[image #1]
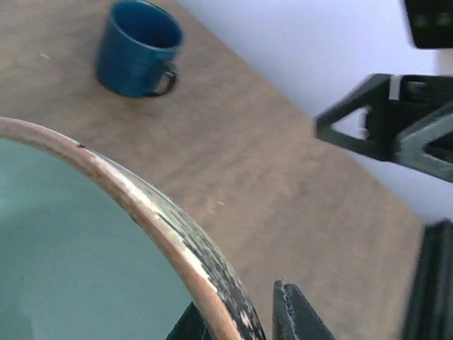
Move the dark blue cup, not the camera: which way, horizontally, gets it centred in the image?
right
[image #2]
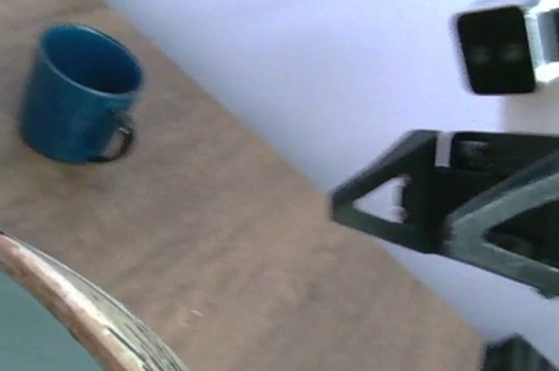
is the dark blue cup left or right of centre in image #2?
left
